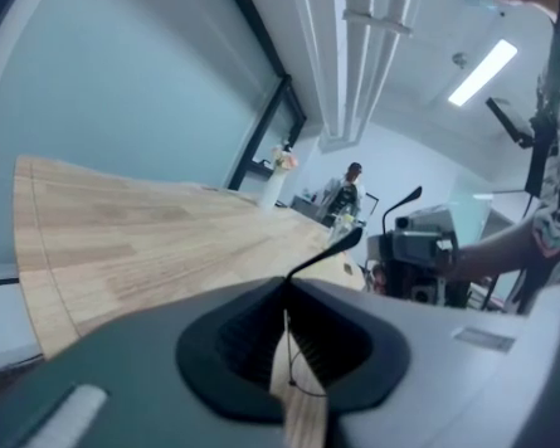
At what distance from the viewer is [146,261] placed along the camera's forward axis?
255 millimetres

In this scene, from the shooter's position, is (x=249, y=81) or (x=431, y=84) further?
(x=431, y=84)

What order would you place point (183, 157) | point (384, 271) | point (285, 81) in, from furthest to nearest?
1. point (285, 81)
2. point (183, 157)
3. point (384, 271)

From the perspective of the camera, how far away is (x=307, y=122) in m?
2.323

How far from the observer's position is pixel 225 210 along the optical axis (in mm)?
675

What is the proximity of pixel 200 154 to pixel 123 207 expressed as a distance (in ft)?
3.236

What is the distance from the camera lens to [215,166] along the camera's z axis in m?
1.403

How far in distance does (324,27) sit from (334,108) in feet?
4.200

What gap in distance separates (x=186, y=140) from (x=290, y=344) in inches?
46.26

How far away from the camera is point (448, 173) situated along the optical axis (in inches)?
107.79

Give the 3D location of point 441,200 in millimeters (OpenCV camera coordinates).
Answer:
(2930, -306, 2829)

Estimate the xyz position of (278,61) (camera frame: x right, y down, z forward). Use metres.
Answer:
(-0.015, -1.303, 1.182)

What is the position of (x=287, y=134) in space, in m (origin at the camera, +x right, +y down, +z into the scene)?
(0.097, -1.152, 2.248)

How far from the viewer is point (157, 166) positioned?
0.942 metres

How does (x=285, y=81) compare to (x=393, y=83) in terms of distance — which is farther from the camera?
(x=393, y=83)

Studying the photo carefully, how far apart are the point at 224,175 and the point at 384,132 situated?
306.8 cm

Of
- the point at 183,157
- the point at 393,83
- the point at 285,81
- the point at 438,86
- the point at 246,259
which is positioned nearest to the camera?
the point at 246,259

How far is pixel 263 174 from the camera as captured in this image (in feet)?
7.301

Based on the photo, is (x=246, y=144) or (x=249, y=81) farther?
(x=246, y=144)

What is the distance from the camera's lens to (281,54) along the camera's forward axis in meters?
1.106

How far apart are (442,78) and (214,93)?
3.274 metres

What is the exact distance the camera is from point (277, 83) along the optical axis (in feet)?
4.633

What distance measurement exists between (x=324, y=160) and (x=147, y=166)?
2.984m
